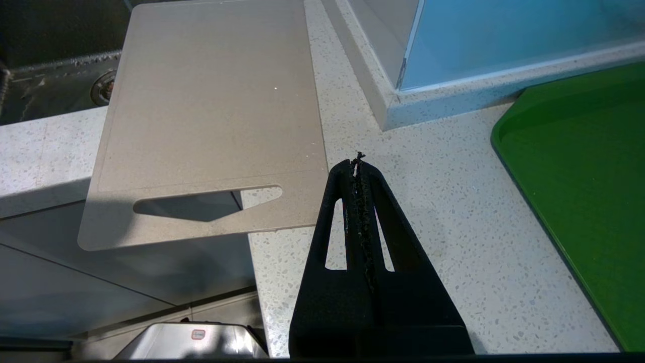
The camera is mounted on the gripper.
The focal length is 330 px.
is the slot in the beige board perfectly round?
no, the slot is long and narrow, not round.
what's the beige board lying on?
the speckled white counter, partly over the sink
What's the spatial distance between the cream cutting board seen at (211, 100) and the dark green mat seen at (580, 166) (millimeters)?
Approx. 442 millimeters.
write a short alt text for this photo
a black gripper hovers over a speckled white kitchen counter with a beige board and a green tray on it.
